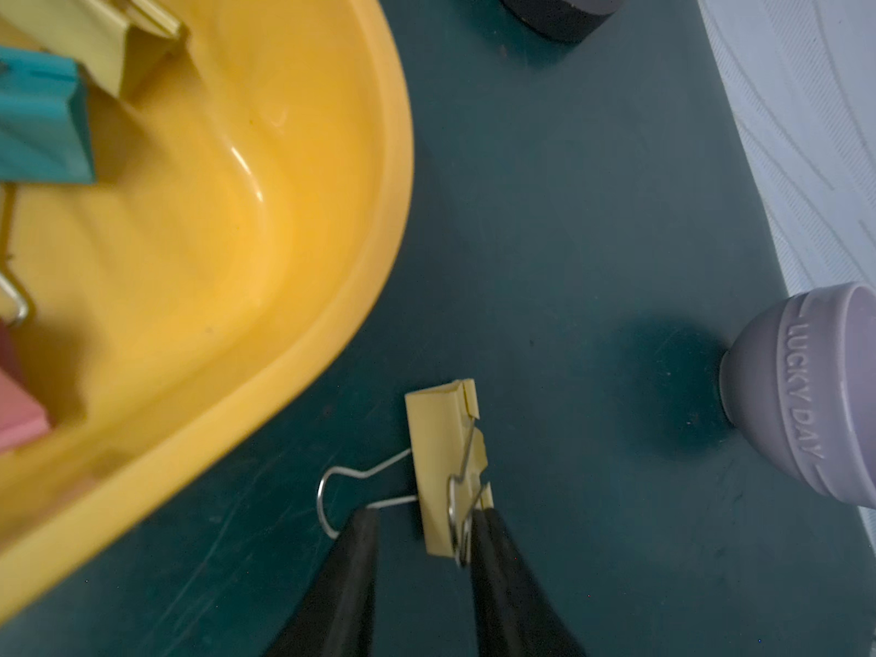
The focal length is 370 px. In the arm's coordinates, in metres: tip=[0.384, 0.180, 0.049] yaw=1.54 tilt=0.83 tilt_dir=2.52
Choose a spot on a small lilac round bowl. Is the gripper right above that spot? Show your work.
Small lilac round bowl: pixel (819, 398)
Going straight down, the gripper lands at: (359, 499)
Gap right in the picture ≈ 0.223 m
Gap up in the picture ≈ 0.032 m
Picture right, in the arm's axes = (cos(yaw), sin(yaw)) = (cos(1.54), sin(1.54)) = (0.031, 1.000)
Picture up, in the arm's axes = (-sin(yaw), cos(yaw)) = (-1.000, 0.031)
Move = gap right · picture right + gap up · picture up = 0.223 · (0.031, 1.000) + 0.032 · (-1.000, 0.031) = (-0.025, 0.224) m
Goal = tip + move = (0.384, 0.180) + (-0.025, 0.224) = (0.359, 0.404) m
Length of the move = √((-0.025)² + 0.224²) = 0.225 m
Lined up (within 0.02 m)? 0.225 ≥ 0.02, so no
